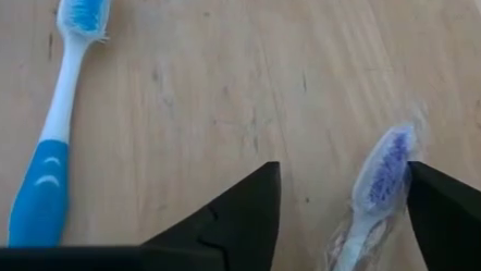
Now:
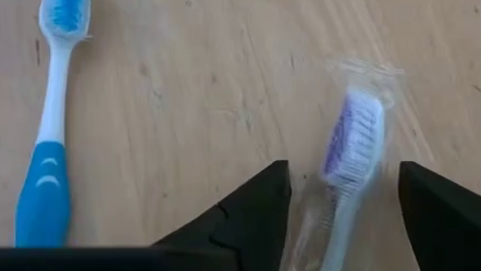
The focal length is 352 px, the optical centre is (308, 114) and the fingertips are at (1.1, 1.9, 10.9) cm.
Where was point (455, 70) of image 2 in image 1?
[461, 107]
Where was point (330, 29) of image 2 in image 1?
[344, 56]
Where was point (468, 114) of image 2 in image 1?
[471, 153]
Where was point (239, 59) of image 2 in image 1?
[253, 76]
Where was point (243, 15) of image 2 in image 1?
[260, 32]
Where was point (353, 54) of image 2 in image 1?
[364, 83]
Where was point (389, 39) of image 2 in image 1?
[400, 71]
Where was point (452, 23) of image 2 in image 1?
[462, 62]
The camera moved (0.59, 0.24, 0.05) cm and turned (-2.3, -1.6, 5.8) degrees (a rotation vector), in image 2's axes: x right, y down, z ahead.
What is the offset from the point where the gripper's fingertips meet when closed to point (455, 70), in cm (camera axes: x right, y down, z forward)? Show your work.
Same point in image 1: (461, 107)
Lens distortion: small
With the camera's turn undone = (461, 107) rotated by (2.3, 1.6, -5.8) degrees = (471, 77)
Shift in x = 471 - 455 = 16 px
Pixels from centre = 471 - 308 = 163 px
Depth = (focal length · move right - pixels from centre · move ahead) / shift = (352 · 0.59 - 163 · 0.05) / 16 = (207.68 - 8.15) / 16 = 199.53 / 16 = 12.5 cm
Right of the camera = (x - centre x) · depth / focal length = (455 - 308) · 12.5 / 352 = 5.2 cm
Down from the camera = (y - centre y) · depth / focal length = (70 - 114) · 12.5 / 352 = -1.6 cm
Offset = (right, down, depth) - fingertips = (5.2, -1.6, 12.5) - (1.1, 1.9, 10.9) = (4.1, -3.5, 1.6) cm
Would closing now pinch that exact spot? no
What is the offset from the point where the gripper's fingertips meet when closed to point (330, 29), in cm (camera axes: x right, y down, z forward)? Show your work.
Same point in image 1: (344, 56)
Lens distortion: small
With the camera's turn undone = (344, 56) rotated by (2.3, 1.6, -5.8) degrees = (347, 37)
Shift in x = 347 - 330 = 17 px
Pixels from centre = 347 - 308 = 39 px
Depth = (focal length · move right - pixels from centre · move ahead) / shift = (352 · 0.59 - 39 · 0.05) / 17 = (207.68 - 1.95) / 17 = 205.73 / 17 = 12.1 cm
Right of the camera = (x - centre x) · depth / focal length = (330 - 308) · 12.1 / 352 = 0.8 cm
Down from the camera = (y - centre y) · depth / focal length = (29 - 114) · 12.1 / 352 = -2.9 cm
Offset = (right, down, depth) - fingertips = (0.8, -2.9, 12.1) - (1.1, 1.9, 10.9) = (-0.3, -4.8, 1.2) cm
Would closing now pinch that exact spot? no
